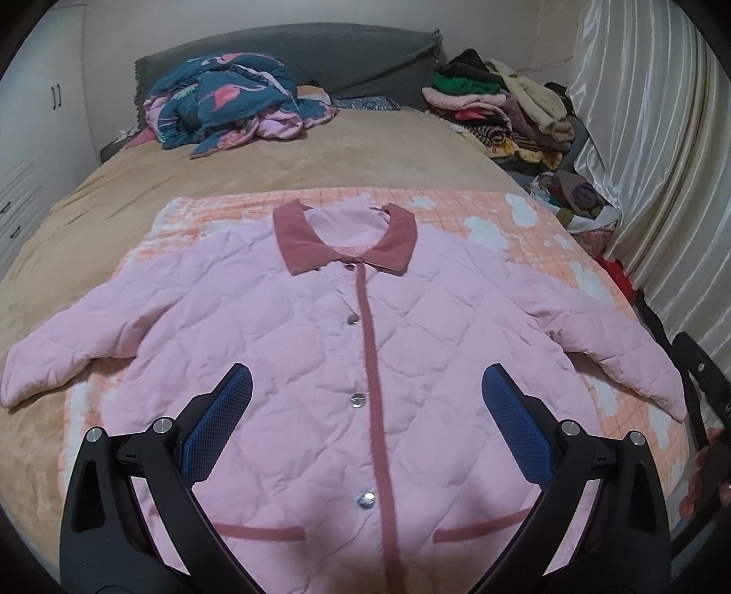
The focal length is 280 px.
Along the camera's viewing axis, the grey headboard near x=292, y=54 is 127 centimetres out.
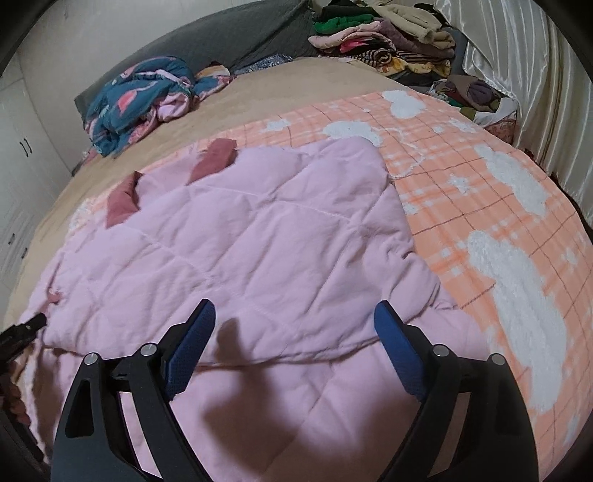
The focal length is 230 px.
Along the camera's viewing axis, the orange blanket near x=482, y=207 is 18 centimetres out.
